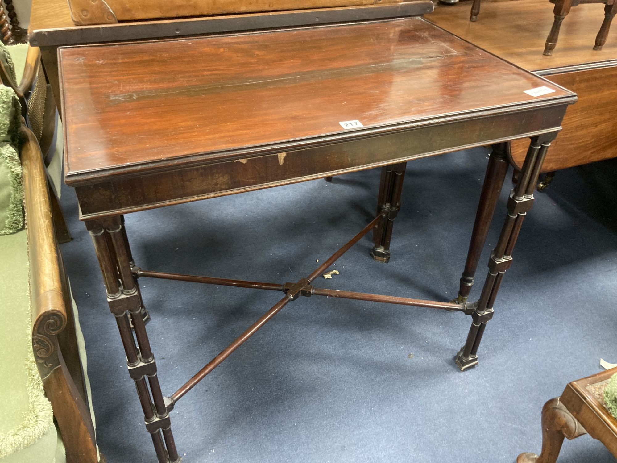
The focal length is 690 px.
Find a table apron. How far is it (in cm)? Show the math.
Location: (299, 163)
Edge pixels: (80, 200), (562, 115)
Apparent size = sqrt((562 - 80)^2 + (200 - 115)^2) = 489 px
Physical size: about 77.0 cm
Distance from the camera = focal length * physical size / apparent size = 690 * 77.0 / 489 = 108.7 cm
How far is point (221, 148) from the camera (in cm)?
103.8
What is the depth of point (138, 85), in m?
1.18
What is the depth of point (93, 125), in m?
1.07
